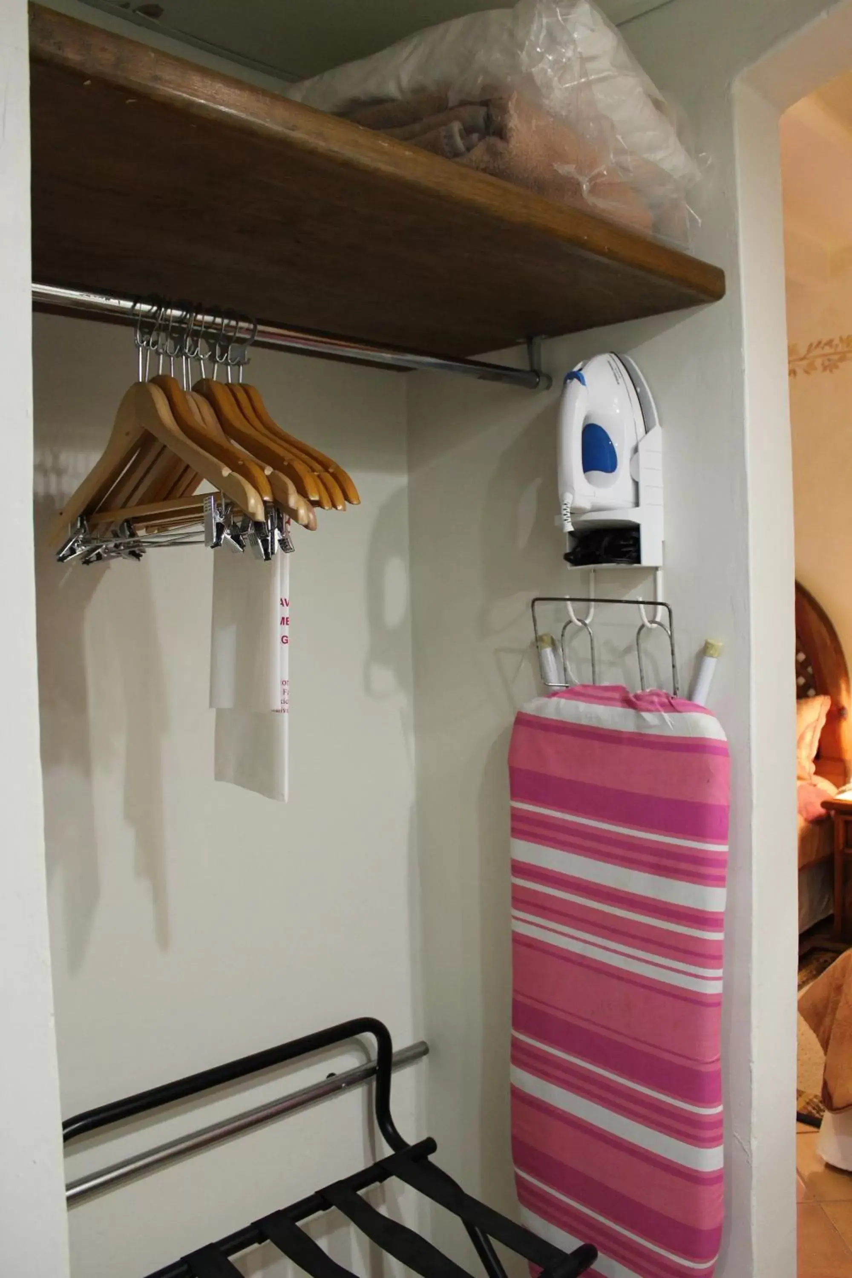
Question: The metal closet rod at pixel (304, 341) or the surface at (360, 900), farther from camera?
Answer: surface at (360, 900)

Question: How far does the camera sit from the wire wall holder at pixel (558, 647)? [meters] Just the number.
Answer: 2.01

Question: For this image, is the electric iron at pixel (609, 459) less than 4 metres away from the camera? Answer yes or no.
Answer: yes

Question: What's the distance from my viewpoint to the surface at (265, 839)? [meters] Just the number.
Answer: 2.04

